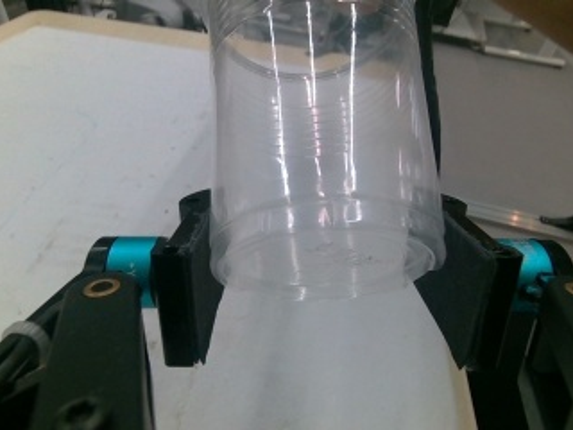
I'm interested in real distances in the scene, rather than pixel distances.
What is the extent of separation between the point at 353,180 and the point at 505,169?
1776 mm

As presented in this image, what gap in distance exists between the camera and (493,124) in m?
1.893

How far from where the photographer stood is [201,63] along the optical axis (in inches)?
19.27

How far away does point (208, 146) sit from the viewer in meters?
0.361

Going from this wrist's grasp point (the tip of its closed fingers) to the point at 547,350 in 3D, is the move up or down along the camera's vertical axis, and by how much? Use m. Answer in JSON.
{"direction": "down", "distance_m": 0.017}

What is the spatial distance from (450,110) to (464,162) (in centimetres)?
48.0

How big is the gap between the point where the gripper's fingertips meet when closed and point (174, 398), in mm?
136

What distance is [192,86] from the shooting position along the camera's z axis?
1.453 ft

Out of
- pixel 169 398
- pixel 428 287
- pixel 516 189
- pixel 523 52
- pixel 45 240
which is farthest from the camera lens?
pixel 523 52

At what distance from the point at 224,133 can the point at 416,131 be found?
4.2 cm

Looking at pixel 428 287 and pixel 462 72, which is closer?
pixel 428 287

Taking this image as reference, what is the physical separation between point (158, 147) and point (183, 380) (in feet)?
0.715

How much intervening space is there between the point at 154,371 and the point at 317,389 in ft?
0.286

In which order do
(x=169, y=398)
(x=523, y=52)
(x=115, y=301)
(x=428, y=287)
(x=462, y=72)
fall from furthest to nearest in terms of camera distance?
(x=523, y=52) → (x=462, y=72) → (x=169, y=398) → (x=428, y=287) → (x=115, y=301)

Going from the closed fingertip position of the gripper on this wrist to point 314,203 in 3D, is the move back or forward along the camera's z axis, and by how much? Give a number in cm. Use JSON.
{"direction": "back", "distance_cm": 3.7}

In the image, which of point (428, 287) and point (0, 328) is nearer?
point (428, 287)

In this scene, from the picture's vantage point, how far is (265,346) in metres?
0.222

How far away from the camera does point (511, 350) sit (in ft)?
0.271

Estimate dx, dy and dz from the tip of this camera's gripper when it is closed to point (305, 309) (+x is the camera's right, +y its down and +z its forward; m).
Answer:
(0.003, 0.052, 0.130)

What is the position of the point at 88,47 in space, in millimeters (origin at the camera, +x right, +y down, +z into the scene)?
(-252, -213, 489)

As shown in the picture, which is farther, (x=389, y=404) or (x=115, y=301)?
(x=389, y=404)

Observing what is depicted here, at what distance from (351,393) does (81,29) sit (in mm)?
594

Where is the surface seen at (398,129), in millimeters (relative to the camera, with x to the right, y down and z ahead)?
(24, -18, 83)

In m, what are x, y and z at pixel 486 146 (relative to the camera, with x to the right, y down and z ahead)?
(0.886, -0.307, 1.728)

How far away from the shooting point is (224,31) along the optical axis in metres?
0.090

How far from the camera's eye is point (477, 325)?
0.082 m

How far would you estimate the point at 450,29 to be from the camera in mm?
2872
